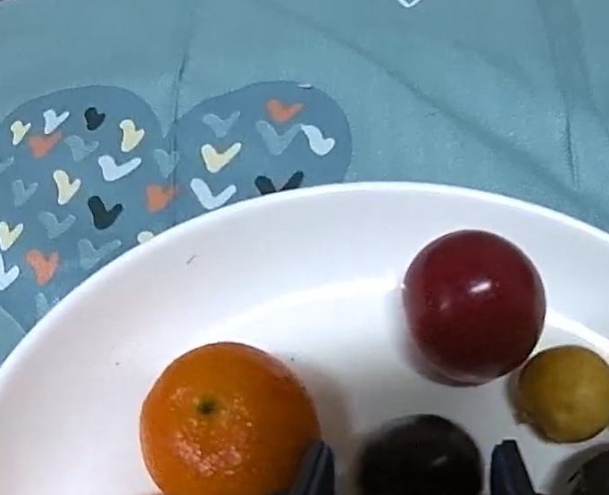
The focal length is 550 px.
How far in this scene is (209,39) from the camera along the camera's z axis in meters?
0.259

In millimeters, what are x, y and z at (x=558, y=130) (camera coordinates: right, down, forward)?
(107, -53, 216)

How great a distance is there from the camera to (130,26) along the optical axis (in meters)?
0.279

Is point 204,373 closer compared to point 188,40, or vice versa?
point 204,373

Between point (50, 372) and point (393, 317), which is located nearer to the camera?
point (50, 372)

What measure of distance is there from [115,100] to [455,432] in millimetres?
201

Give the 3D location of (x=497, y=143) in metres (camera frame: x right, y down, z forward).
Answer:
(0.077, -0.044, 0.212)

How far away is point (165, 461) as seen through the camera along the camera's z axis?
116 millimetres

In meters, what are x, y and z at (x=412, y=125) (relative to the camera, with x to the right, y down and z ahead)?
(0.043, -0.050, 0.217)

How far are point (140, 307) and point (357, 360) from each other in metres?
0.064

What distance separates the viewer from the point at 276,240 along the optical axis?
0.534 ft

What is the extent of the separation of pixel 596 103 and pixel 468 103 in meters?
0.066

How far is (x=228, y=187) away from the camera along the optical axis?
208 mm

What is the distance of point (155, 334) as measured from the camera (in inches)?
5.92

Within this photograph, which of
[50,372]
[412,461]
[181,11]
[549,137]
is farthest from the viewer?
[181,11]

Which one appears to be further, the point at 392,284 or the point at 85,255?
the point at 85,255

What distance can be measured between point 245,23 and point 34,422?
213mm

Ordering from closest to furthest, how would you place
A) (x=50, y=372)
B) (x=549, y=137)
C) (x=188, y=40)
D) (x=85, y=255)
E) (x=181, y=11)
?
1. (x=50, y=372)
2. (x=85, y=255)
3. (x=549, y=137)
4. (x=188, y=40)
5. (x=181, y=11)

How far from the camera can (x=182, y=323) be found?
15.3 centimetres

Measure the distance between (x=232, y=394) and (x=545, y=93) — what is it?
20.2 centimetres

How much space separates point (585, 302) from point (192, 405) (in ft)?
0.383

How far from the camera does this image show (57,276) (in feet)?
0.616

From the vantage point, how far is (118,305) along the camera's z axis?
0.484ft
